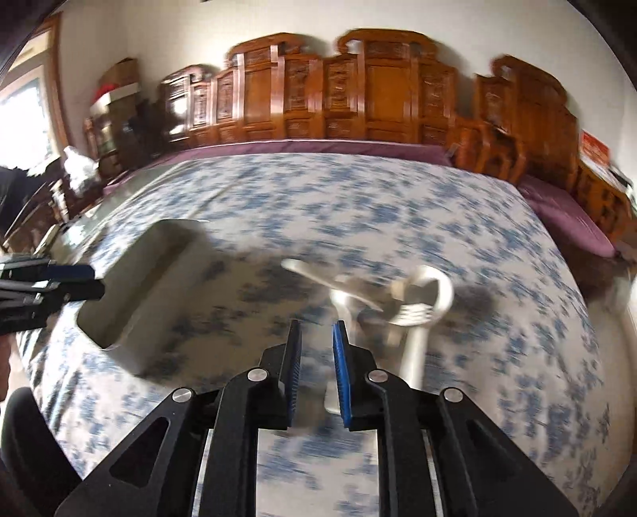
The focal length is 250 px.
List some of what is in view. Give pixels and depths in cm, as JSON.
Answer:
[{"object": "tray", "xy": [131, 286], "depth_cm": 27.7}]

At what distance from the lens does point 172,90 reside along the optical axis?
119.1 centimetres

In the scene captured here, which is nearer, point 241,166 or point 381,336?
point 381,336

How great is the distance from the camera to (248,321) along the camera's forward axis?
24.1 centimetres

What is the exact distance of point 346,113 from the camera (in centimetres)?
104.1

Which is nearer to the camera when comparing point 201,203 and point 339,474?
point 339,474

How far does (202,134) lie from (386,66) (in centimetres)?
119.6

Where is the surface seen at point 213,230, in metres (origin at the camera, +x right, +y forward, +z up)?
(-0.167, 0.371, 0.062)

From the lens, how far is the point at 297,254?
12.26 inches

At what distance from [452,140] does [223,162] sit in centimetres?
98.9

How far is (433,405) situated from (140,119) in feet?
7.131

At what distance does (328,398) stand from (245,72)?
1.573 meters

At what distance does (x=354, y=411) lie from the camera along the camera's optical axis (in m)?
0.067

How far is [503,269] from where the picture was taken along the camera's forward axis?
266mm

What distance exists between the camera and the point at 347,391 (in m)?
0.075

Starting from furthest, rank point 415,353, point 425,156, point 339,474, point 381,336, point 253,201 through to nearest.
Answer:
point 425,156, point 253,201, point 381,336, point 415,353, point 339,474

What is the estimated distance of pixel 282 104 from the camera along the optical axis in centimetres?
110.4

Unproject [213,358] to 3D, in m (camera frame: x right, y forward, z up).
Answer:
(-0.100, 0.211, -0.087)
